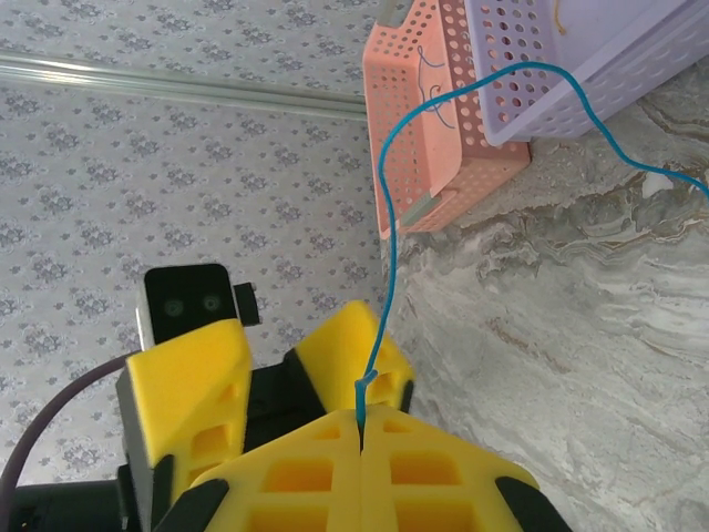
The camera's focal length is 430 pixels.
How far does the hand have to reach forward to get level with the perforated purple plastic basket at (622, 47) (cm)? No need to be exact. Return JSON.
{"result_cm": 18}

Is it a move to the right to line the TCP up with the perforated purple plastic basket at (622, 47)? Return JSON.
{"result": true}

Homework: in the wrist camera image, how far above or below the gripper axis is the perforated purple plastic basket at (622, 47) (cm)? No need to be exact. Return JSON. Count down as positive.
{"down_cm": -8}

